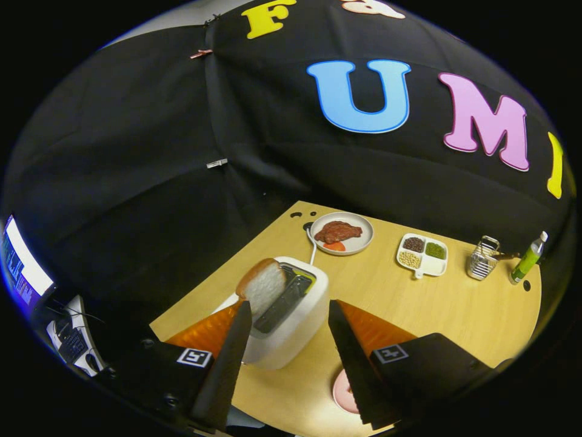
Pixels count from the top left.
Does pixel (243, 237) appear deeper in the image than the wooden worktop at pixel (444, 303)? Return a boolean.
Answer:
true
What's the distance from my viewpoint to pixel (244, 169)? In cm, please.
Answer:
89.7 cm
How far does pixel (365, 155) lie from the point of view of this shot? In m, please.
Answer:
0.594 m
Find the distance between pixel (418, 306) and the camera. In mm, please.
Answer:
351 mm
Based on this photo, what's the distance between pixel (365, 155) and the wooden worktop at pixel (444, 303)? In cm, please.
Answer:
55.6 cm
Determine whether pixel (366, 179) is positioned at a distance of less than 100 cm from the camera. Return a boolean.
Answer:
true
